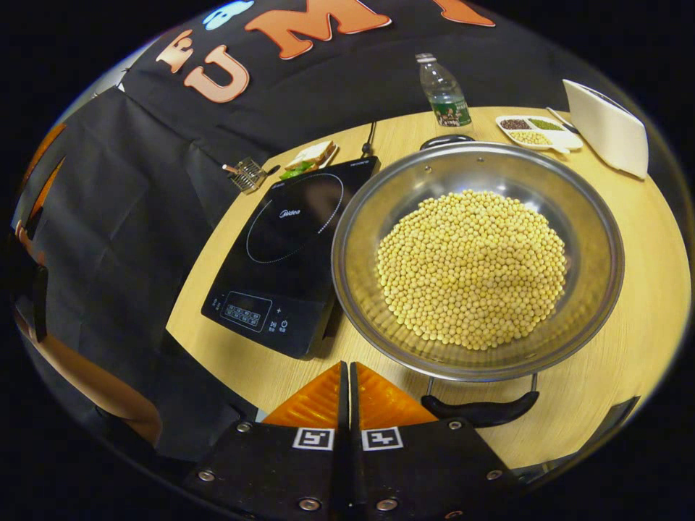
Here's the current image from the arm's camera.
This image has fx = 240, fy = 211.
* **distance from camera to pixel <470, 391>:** 15.7 cm
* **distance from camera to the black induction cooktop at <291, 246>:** 32.2 cm
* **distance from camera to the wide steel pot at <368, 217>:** 26.0 cm
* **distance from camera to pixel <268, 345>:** 23.8 cm
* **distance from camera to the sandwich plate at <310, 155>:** 50.4 cm
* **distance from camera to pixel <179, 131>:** 62.4 cm
